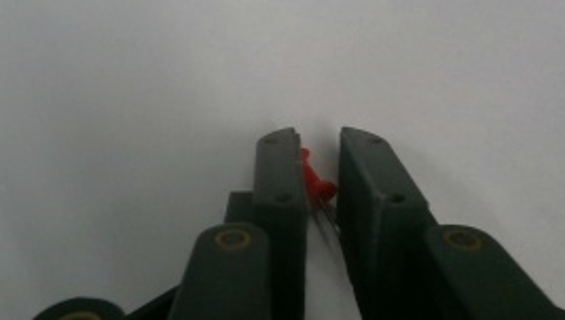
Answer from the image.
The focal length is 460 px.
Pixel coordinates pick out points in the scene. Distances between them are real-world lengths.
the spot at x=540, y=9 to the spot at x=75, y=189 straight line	5.0 in.
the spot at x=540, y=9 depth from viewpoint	4.6 in.
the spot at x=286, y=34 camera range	4.6 in.
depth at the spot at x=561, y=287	4.3 in.
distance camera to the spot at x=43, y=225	4.5 in.
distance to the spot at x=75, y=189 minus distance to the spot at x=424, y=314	1.7 in.
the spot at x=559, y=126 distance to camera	4.4 in.
